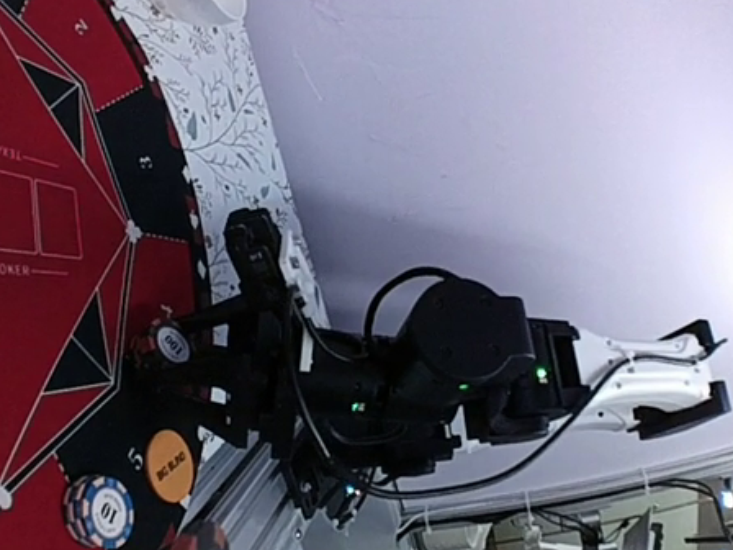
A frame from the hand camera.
The surface at (625, 90) has a depth from the camera of 64.8 cm.
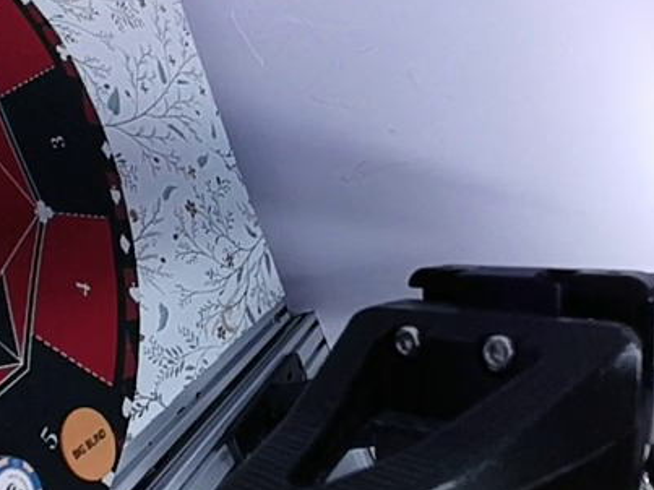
The surface at (167, 476) has a depth from the camera of 39.3 cm.
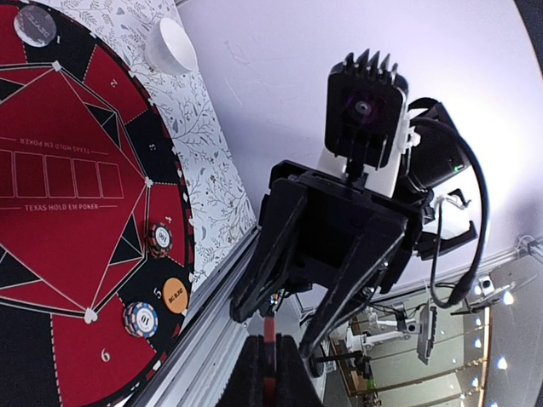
The surface at (499, 358) has a depth from the camera of 303.8 cm.
